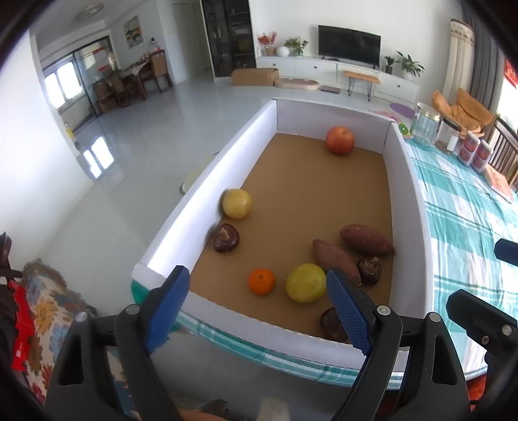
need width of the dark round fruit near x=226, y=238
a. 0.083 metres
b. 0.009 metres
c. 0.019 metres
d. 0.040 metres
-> d
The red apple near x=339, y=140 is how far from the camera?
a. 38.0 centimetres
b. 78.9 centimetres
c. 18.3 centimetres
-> a
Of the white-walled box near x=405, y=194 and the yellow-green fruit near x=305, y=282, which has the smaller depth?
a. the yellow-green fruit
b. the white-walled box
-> a
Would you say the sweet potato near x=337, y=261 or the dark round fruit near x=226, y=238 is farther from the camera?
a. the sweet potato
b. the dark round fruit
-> b
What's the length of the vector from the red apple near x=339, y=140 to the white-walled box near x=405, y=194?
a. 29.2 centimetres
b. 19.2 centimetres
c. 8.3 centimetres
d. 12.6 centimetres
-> b
